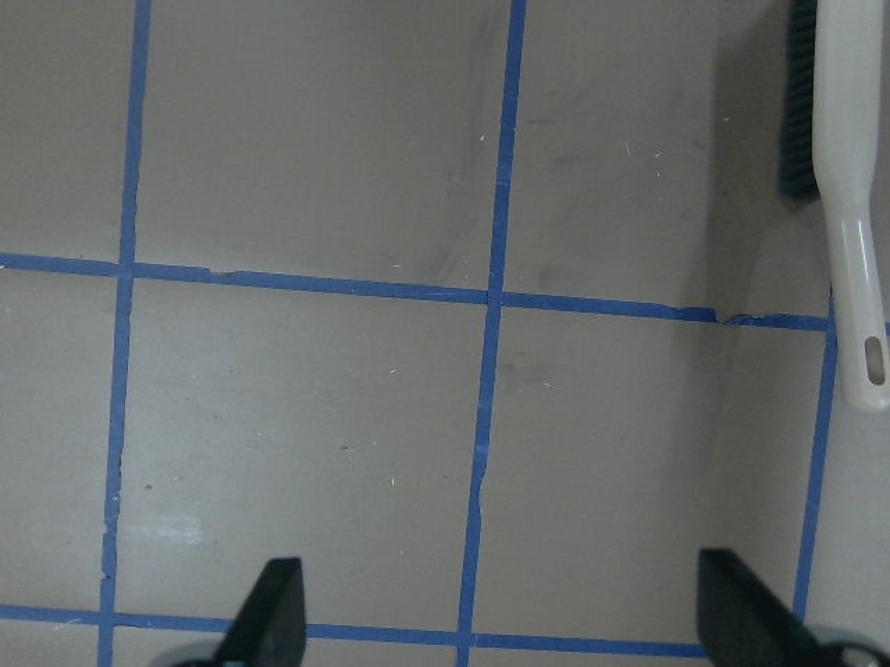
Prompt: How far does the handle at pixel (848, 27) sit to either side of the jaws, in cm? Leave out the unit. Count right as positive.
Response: 22.2

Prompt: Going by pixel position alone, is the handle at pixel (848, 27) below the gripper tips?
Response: no

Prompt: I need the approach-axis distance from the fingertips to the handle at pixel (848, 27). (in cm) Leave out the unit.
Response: 24.3

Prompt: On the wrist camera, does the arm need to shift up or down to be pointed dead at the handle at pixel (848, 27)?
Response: up

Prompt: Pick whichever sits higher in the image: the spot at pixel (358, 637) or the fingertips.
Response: the fingertips

